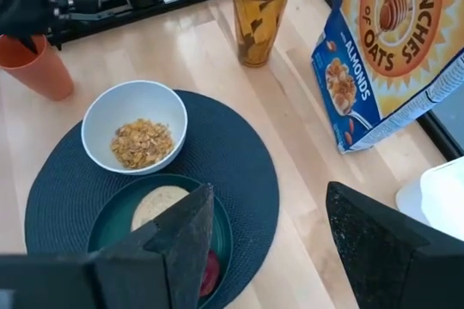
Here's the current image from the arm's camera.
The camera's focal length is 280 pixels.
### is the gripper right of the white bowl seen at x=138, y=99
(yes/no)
Yes.

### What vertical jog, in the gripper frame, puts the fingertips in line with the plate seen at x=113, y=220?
Down: 18 centimetres.

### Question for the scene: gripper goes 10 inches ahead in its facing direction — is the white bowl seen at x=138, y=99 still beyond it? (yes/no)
Yes.

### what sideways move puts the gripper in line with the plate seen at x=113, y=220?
Left: 20 centimetres.

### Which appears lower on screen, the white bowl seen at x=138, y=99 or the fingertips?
The fingertips.

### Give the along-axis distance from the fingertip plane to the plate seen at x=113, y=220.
25 centimetres.

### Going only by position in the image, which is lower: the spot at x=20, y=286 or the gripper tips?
The spot at x=20, y=286.

